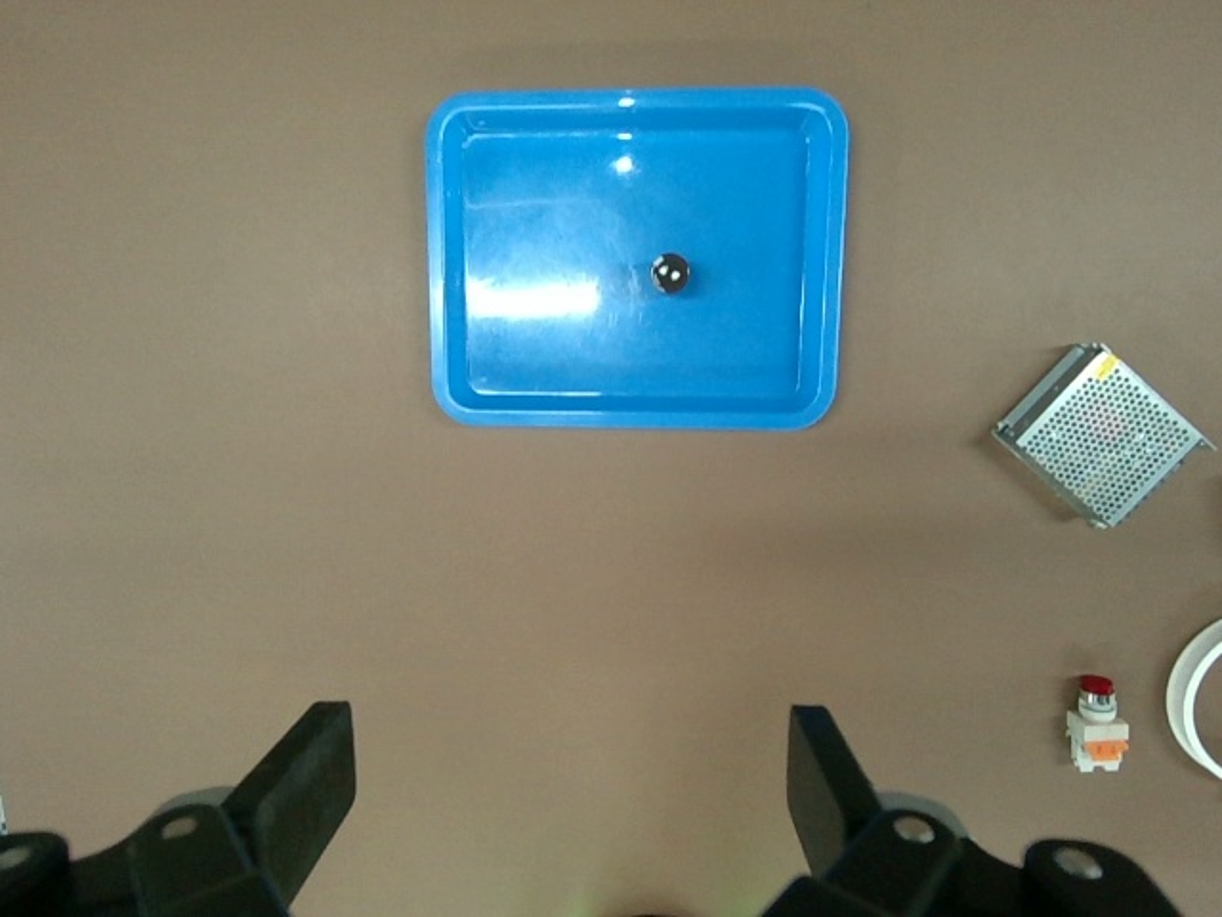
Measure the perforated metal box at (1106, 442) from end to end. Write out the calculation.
Actual size ≈ 12.2 cm
Opposite edges: (1041, 382), (1156, 488)
Size in pixels = √((1156 - 1041)² + (488 - 382)²) = 156 px
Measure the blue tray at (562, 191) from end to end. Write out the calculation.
Actual size ≈ 33.2 cm
Opposite edges: (430, 258), (841, 258)
Size in pixels = 841 - 430 = 411 px
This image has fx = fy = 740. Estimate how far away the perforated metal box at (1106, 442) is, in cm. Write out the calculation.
Distance from the camera = focal length · actual size / size in pixels = 740 · 12.2 / 156 = 57.9 cm
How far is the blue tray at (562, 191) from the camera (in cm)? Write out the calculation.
Distance from the camera = focal length · actual size / size in pixels = 740 · 33.2 / 411 = 59.8 cm
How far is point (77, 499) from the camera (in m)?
0.68
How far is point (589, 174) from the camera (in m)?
0.61
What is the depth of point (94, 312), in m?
0.65
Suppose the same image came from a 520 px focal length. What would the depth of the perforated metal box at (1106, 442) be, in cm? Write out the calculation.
Distance from the camera = focal length · actual size / size in pixels = 520 · 12.2 / 156 = 40.7 cm
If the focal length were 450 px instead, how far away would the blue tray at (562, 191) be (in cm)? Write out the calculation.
Distance from the camera = focal length · actual size / size in pixels = 450 · 33.2 / 411 = 36.4 cm
